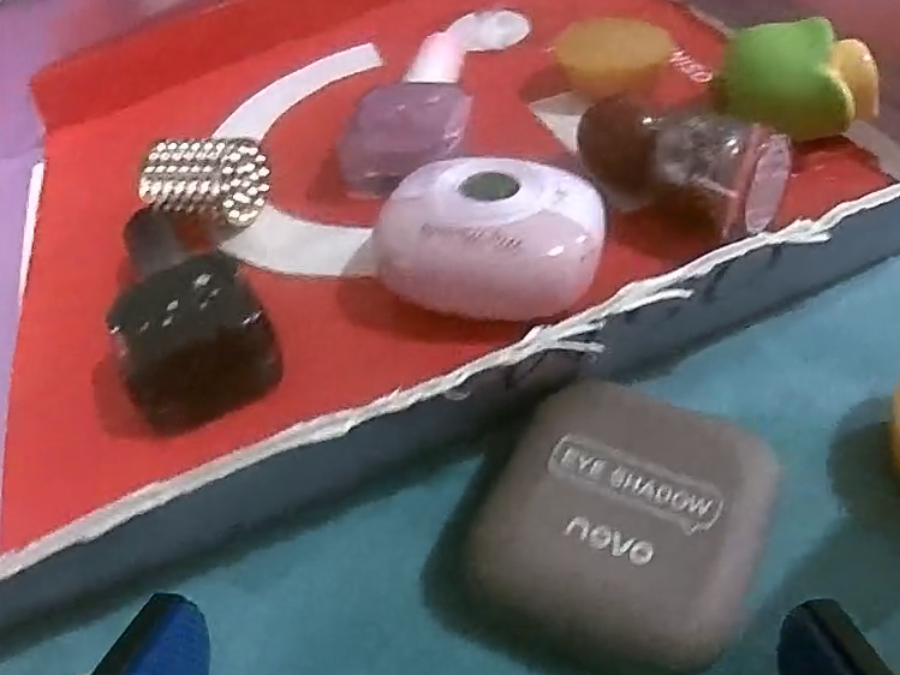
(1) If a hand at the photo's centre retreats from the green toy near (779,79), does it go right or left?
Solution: left
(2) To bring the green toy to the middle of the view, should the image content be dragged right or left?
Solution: left
